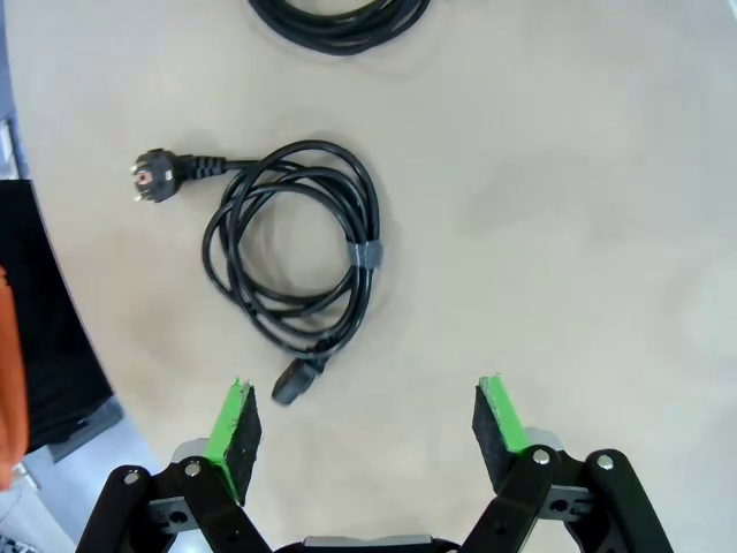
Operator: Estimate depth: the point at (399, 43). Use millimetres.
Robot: 223 millimetres, roughly.
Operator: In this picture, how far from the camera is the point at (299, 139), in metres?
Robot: 0.248 metres.
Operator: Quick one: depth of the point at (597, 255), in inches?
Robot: I'd estimate 9.3 inches.
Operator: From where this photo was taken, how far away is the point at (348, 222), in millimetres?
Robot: It's 241 millimetres away.
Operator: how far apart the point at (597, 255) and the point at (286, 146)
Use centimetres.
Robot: Close to 20.3 centimetres.
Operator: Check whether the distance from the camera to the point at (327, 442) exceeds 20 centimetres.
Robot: yes
